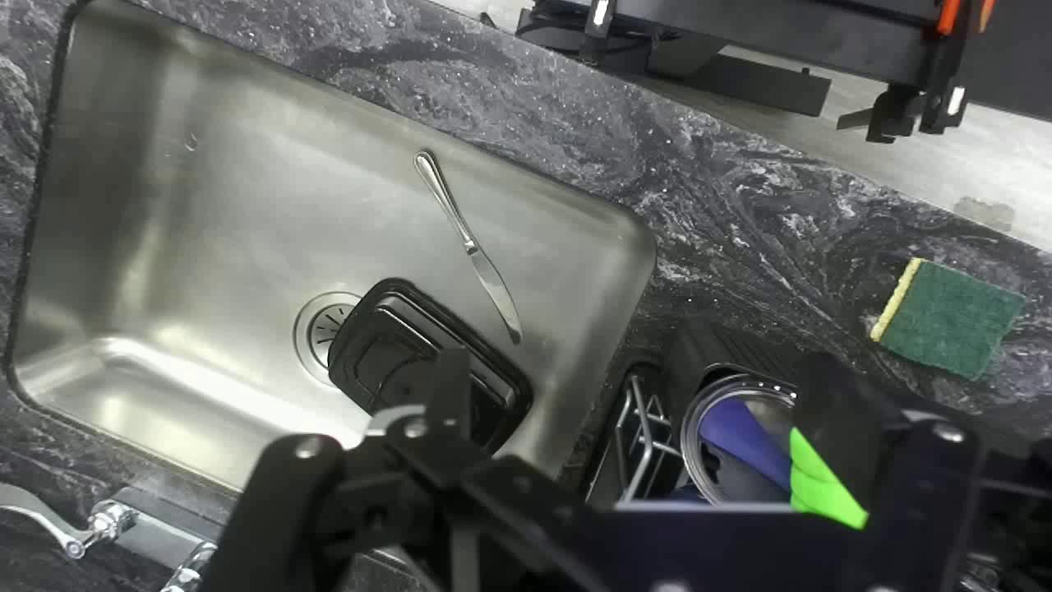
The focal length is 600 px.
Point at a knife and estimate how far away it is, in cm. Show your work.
Location: (425, 163)
Endpoints: (419, 151), (521, 336)
Span in the image = sqrt((521 - 419)**2 + (336 - 151)**2) = 211 px
Real span ~ 22.3 cm
Distance from the camera = focal length * real span / span in the image = 600 * 22.3 / 211 = 63.4 cm
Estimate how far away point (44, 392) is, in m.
0.609
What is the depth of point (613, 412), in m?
0.484
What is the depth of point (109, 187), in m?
0.650
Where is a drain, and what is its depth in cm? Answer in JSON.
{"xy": [323, 313], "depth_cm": 68.2}
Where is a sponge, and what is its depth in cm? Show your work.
Location: (948, 317)
Endpoints: (890, 298), (1000, 340)
Span in the image = sqrt((1000 - 890)**2 + (340 - 298)**2) = 118 px
Real span ~ 8.9 cm
Distance from the camera = focal length * real span / span in the image = 600 * 8.9 / 118 = 45.3 cm
